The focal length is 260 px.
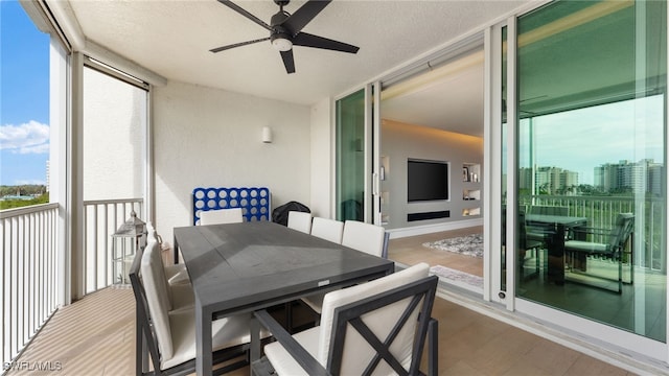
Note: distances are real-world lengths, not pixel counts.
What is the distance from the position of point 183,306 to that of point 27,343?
54.6 inches

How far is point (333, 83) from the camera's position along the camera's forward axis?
3.85 meters

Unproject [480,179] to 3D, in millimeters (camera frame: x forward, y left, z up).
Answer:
(7246, -4008, 244)

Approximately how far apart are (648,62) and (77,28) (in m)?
4.40

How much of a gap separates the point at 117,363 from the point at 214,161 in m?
2.90

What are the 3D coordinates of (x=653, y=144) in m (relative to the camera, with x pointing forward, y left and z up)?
(1.61, -1.95, 0.27)

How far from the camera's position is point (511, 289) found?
2.21m

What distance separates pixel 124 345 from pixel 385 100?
4223 mm

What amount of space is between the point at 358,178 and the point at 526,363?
2.85 meters

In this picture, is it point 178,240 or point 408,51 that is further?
point 408,51

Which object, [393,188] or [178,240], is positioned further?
[393,188]

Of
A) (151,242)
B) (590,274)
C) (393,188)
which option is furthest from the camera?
(393,188)

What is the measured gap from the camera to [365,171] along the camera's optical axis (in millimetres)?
3848

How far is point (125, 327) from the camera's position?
6.89 feet

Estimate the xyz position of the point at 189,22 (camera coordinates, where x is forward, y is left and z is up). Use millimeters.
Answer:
(2387, 1311, 1500)

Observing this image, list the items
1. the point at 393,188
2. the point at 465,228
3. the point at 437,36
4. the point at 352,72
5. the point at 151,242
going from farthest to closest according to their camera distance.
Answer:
the point at 465,228, the point at 393,188, the point at 352,72, the point at 437,36, the point at 151,242

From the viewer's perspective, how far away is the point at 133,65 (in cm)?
314

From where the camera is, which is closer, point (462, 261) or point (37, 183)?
point (37, 183)

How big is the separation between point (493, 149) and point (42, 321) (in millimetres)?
4053

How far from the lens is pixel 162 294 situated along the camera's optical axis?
48.1 inches

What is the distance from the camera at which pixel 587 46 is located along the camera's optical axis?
187cm

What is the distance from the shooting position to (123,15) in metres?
2.28

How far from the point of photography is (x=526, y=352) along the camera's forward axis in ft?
5.77
